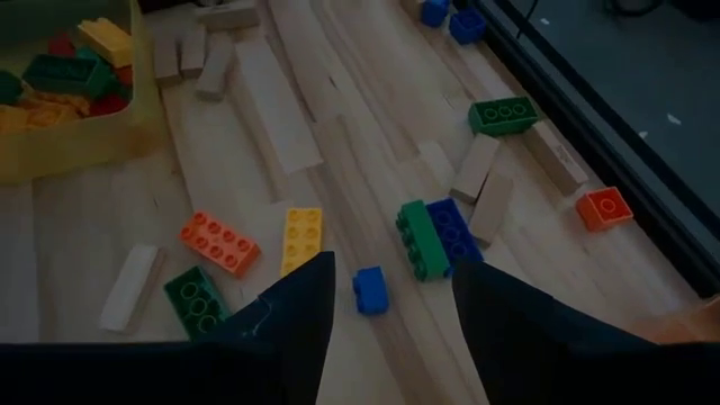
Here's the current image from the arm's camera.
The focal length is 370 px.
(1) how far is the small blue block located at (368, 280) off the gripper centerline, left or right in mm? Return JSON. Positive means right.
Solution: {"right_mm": -7}
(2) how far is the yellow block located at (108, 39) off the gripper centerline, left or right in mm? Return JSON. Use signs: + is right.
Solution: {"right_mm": -277}
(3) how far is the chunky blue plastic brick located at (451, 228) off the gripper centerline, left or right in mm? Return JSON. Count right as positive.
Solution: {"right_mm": 66}
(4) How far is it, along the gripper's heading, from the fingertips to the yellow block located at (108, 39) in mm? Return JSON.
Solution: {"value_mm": 316}
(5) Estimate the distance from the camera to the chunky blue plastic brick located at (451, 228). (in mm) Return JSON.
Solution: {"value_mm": 319}
